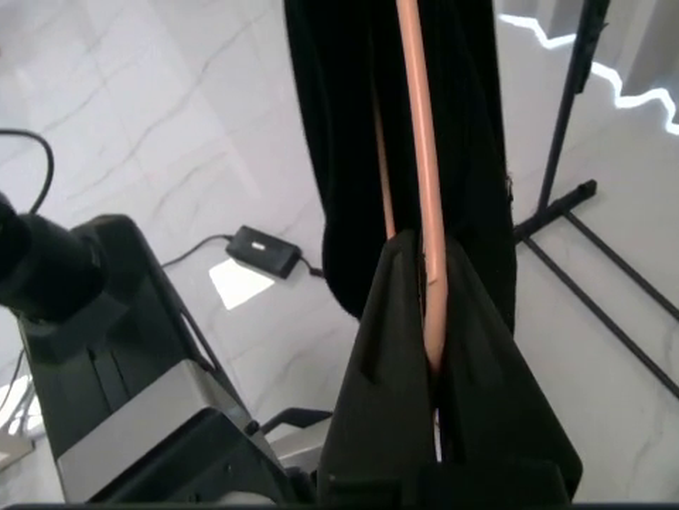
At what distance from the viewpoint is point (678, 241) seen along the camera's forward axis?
110.8 cm

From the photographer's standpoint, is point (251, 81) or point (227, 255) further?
point (251, 81)

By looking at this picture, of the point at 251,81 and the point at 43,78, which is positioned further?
the point at 43,78

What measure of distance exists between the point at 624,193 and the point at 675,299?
0.330 m

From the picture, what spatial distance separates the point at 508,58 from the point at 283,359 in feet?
4.134

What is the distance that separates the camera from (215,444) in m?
0.388

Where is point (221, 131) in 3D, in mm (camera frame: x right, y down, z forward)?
(-407, -432, 1635)

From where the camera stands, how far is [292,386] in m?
1.154

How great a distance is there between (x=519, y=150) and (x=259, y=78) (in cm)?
98.0

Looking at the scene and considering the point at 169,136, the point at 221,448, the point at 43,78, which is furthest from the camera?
the point at 43,78

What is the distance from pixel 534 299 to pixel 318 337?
564 mm

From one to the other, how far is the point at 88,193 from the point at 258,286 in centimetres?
79.8

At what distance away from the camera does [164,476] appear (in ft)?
1.268

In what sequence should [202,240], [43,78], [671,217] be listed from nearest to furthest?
[671,217]
[202,240]
[43,78]

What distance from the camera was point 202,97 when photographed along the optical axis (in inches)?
68.66

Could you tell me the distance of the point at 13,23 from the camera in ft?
7.928

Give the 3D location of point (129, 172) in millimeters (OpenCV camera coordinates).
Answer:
(-729, -289, 1661)

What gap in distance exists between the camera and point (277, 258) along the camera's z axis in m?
1.305

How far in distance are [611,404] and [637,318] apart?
228 millimetres

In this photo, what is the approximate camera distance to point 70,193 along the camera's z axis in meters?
1.690

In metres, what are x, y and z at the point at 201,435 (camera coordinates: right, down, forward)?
(-0.114, 0.150, 0.389)

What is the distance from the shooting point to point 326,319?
1.220 m

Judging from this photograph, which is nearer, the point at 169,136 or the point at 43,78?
the point at 169,136
